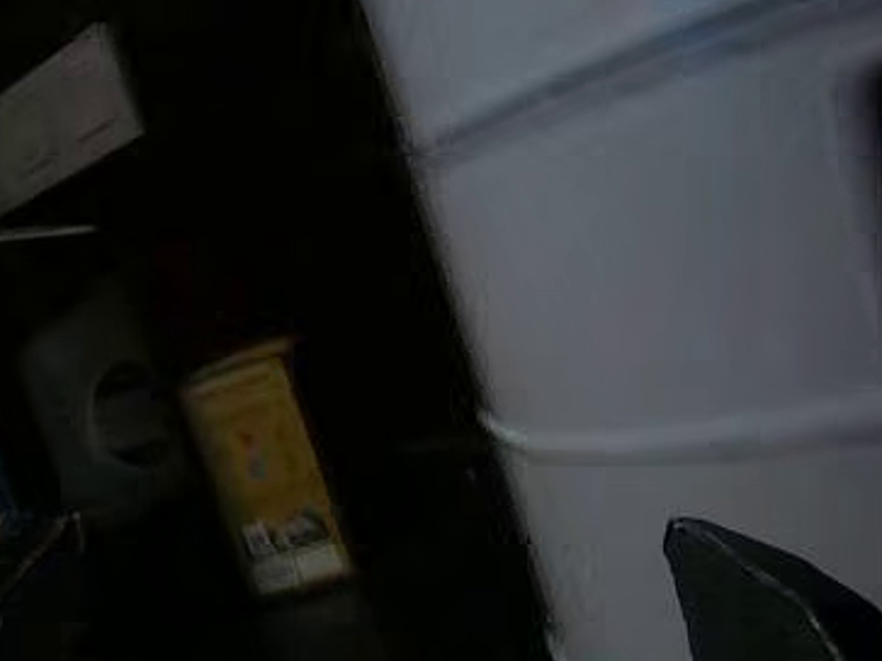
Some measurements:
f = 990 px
Give your best guess for how wide the yellow box @ (268, 475) is. Report lengths in millimetres. Roughly is fine. Number only.
=> 68
Tell me the distance between the camera and the yellow box @ (268, 475). Report lengths in millimetres. Roughly is fine. Number only.
=> 604
The yellow box @ (268, 475) — how long is it, in millimetres? Roughly is fine. Number only.
=> 150
